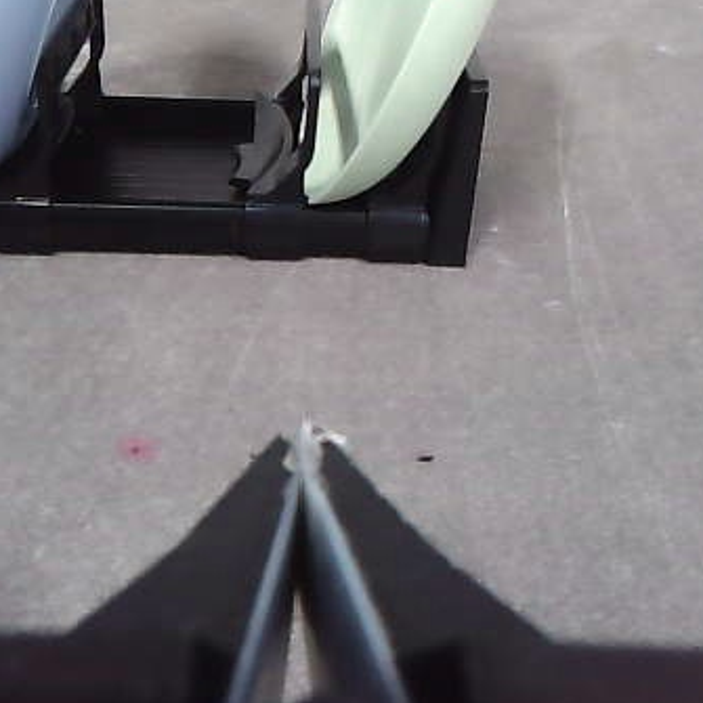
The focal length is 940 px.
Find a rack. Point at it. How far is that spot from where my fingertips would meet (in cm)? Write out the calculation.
Where the fingertips would meet: pixel (320, 501), depth ≈ 12.3 cm
Rack: pixel (116, 173), depth ≈ 43.0 cm
Forward = object depth − fingertip depth = 43.0 − 12.3 = 30.7 cm
Right of the fingertips ≈ -9.0 cm
Down from the fingertips ≈ -7.6 cm
Distance = √(forward² + right² + down²) = √(30.7² + (-9.0)² + (-7.6)²) = 32.9 cm
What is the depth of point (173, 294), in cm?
36.1
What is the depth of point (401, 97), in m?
0.32
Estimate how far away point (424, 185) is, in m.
0.37
